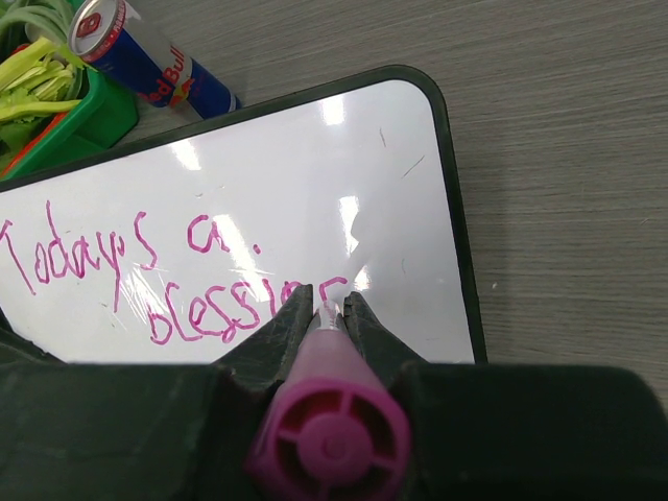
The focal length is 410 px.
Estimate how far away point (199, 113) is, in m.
0.348
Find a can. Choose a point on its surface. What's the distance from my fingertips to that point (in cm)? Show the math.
Where the fingertips would meet: at (327, 299), depth: about 14.9 cm
Can: at (110, 36), depth: about 27.1 cm
Ahead = object depth - fingertip depth = 27.1 - 14.9 = 12.2 cm
Right of the fingertips: about -14.8 cm
Down from the fingertips: about -16.1 cm
Straight-line distance = sqrt(ahead^2 + right^2 + down^2) = sqrt(12.2^2 + (-14.8)^2 + (-16.1)^2) = 25.0 cm
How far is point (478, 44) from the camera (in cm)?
29.2
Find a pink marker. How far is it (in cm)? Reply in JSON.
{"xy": [332, 440], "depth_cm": 4.9}
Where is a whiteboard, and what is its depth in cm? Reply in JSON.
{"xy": [153, 255], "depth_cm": 21.8}
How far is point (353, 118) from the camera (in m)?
0.169
